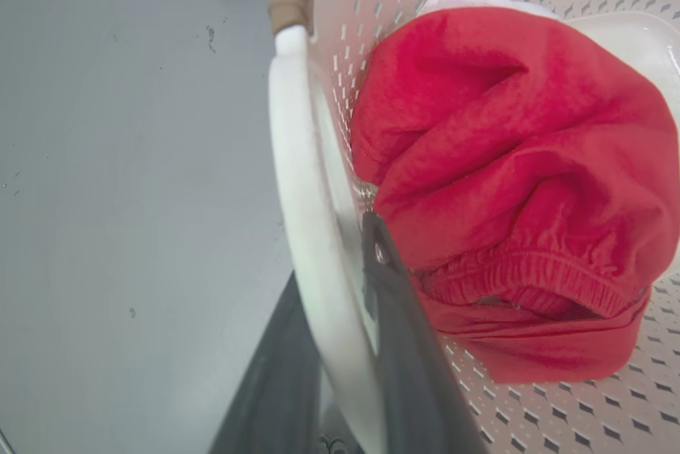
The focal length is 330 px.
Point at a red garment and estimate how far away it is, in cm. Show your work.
Pixel: (513, 140)
Edges: (512, 10), (522, 381)
Size in the image = sqrt((522 - 512)**2 + (381 - 10)**2) = 371 px
Actual size ~ 19.4 cm
Distance = focal length * actual size / size in the image = 330 * 19.4 / 371 = 17.3 cm
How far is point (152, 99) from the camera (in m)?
0.472
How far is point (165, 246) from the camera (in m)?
0.455
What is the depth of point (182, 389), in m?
0.436
